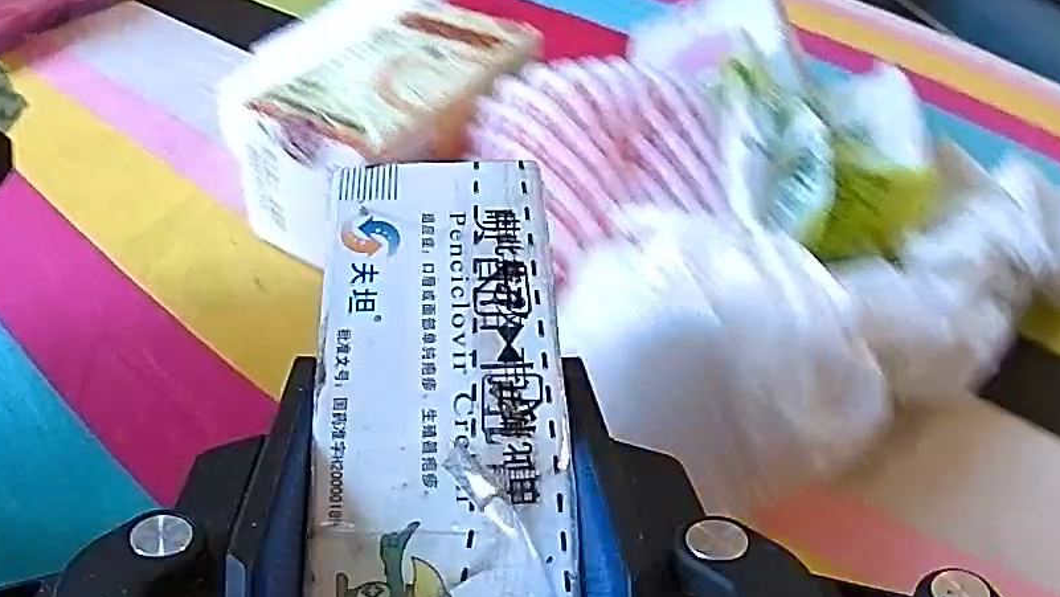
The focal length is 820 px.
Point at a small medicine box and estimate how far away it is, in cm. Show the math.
Pixel: (443, 371)
Opposite edges: (313, 412), (566, 403)
Span in pixels = sqrt((566 - 313)^2 + (412 - 403)^2) = 253 px
True span ≈ 3.2 cm
Distance from the camera = focal length * true span / span in pixels = 820 * 3.2 / 253 = 10.4 cm
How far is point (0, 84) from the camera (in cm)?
17.6
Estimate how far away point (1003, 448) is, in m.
0.19
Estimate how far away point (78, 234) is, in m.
0.26
